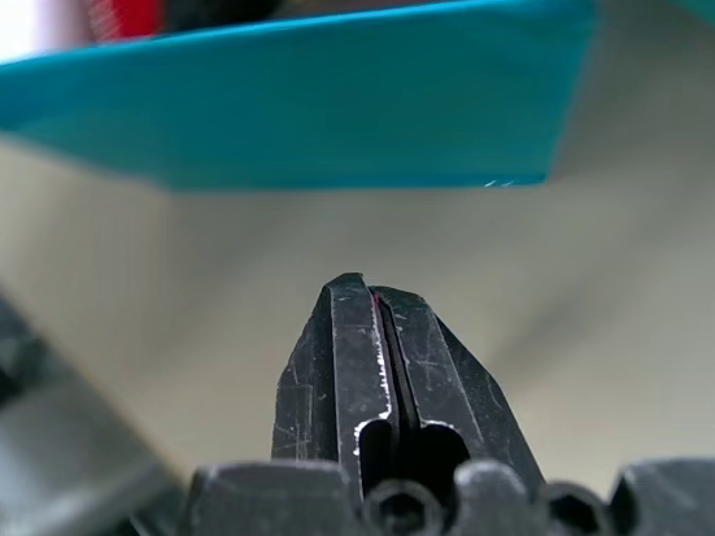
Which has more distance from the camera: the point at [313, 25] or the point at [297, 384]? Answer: The point at [313, 25]
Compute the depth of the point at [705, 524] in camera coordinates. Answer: Approximately 4.8 cm
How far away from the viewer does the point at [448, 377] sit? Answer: Approximately 6.7 cm
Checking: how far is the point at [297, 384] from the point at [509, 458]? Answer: Approximately 2.8 cm
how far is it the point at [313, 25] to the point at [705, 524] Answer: Approximately 8.7 cm
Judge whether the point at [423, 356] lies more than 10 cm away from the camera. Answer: No
